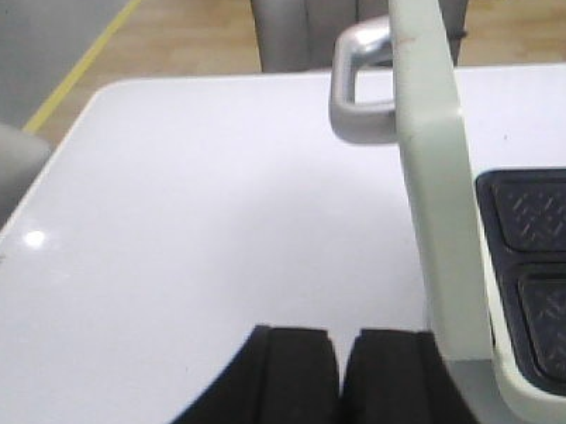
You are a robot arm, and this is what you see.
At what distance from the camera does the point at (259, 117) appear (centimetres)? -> 83 centimetres
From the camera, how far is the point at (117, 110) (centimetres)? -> 88 centimetres
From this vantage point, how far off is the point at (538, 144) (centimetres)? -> 72 centimetres
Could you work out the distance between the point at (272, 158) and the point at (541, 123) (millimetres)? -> 305 millimetres
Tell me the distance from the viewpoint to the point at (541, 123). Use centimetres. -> 76 centimetres
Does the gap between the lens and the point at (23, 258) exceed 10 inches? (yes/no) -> yes
